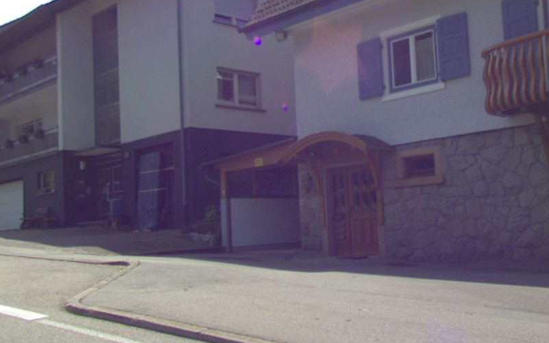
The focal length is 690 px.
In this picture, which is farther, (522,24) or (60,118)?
(60,118)

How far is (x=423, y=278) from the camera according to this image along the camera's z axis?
11.3m

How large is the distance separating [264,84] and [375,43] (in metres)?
9.66

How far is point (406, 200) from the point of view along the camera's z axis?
46.0ft

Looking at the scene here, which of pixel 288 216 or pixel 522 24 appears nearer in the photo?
pixel 522 24

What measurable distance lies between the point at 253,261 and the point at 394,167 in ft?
12.5

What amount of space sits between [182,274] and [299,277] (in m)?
1.95

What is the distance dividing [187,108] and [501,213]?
11976 mm

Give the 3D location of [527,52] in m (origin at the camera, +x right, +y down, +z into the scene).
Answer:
(4.51, -2.06, 12.03)

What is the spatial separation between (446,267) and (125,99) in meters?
15.1

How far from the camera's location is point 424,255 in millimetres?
13624

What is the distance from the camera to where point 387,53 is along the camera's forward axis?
47.9 ft

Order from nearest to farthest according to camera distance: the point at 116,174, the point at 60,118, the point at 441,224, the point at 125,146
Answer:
the point at 441,224 → the point at 125,146 → the point at 116,174 → the point at 60,118

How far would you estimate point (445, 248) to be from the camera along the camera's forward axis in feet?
43.7

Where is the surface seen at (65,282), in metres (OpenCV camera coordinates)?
(-3.32, 1.73, 11.17)

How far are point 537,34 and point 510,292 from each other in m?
4.08

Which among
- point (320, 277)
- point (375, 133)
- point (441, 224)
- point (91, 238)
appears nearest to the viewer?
point (320, 277)

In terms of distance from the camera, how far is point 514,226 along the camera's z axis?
12168 mm

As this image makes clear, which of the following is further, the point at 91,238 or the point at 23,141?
the point at 23,141

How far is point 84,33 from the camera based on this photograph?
87.8 ft

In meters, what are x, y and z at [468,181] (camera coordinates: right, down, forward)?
(3.71, 0.19, 12.90)

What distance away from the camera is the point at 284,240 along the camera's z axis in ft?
64.8

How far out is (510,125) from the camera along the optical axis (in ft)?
40.2
